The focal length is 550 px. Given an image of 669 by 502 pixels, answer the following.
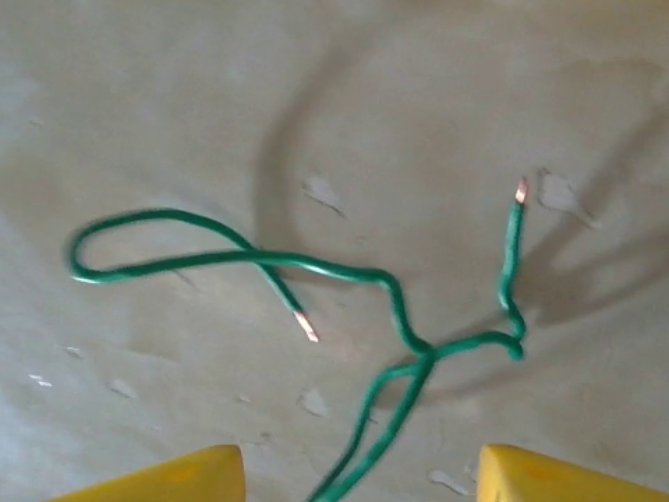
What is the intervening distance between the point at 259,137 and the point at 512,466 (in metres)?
0.086

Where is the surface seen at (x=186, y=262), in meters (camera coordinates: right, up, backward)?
(-0.037, -0.003, -0.139)

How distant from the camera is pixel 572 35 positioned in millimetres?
107

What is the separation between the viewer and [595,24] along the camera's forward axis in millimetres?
106

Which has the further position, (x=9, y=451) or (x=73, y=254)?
(x=9, y=451)

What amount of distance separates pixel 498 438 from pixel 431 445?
0.017 meters

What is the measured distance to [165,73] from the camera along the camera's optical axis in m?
0.128

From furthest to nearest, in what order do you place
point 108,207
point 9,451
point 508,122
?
point 9,451
point 108,207
point 508,122

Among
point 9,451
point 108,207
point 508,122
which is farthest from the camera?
point 9,451

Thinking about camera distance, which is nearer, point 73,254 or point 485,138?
point 485,138

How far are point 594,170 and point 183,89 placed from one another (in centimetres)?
9.2

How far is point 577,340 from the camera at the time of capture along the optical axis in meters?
0.122

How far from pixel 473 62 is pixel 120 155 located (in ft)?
0.279

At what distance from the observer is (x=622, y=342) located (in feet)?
0.393

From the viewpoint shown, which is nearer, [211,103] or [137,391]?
[211,103]

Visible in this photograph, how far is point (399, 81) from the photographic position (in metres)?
0.117

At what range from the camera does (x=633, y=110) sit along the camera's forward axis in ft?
0.354

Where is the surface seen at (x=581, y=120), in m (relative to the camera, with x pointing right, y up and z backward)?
(0.051, 0.027, -0.111)

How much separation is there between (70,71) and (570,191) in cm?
11.8

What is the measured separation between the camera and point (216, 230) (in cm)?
13.5

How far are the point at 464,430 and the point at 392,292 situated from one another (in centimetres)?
4.0

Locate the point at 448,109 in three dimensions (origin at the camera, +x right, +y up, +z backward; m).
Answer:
(0.024, 0.030, -0.116)

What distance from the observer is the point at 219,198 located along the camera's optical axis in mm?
133
